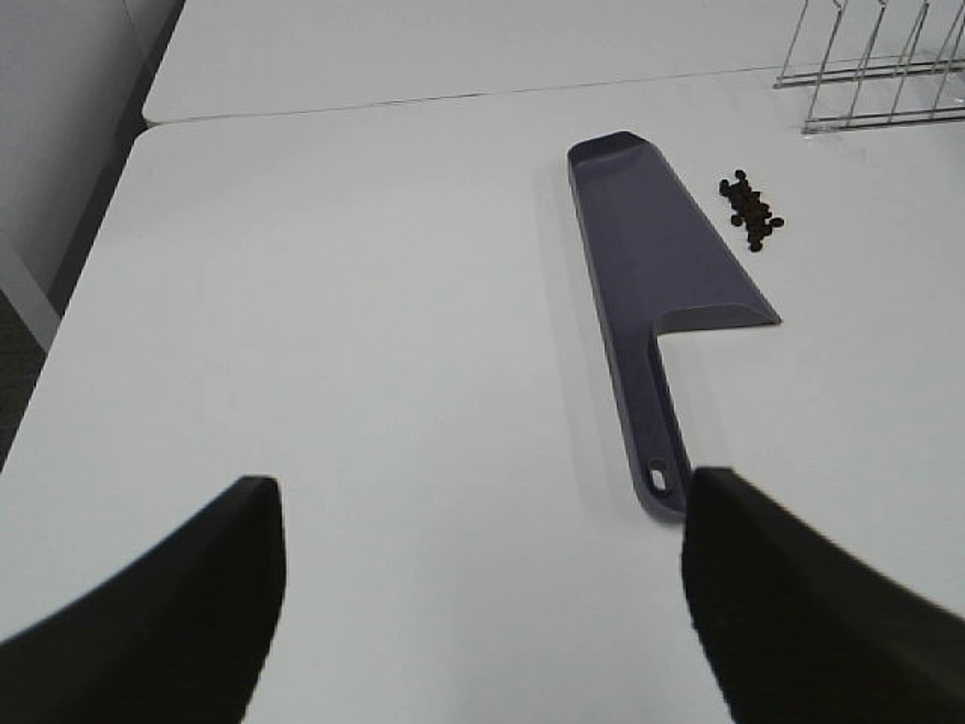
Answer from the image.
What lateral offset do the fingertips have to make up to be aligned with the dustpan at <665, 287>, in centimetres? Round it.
Right 13 centimetres.
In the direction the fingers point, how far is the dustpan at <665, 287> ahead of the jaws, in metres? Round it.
0.37 metres.
